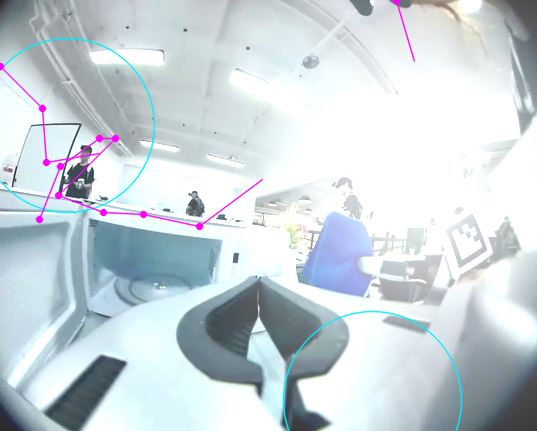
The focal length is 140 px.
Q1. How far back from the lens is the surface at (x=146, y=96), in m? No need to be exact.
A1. 2.1 m

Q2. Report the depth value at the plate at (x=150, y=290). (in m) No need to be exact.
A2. 0.3 m

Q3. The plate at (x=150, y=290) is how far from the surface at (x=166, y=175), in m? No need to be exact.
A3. 5.4 m

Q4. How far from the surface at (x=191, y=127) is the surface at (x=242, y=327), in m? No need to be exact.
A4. 5.1 m

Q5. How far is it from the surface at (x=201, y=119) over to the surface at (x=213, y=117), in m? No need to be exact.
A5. 0.4 m

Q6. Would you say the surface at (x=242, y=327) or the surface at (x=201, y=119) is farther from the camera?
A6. The surface at (x=201, y=119)

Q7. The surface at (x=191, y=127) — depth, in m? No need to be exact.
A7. 3.6 m

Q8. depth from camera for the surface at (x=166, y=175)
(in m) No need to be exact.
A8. 4.2 m

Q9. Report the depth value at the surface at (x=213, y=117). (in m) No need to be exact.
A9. 3.2 m

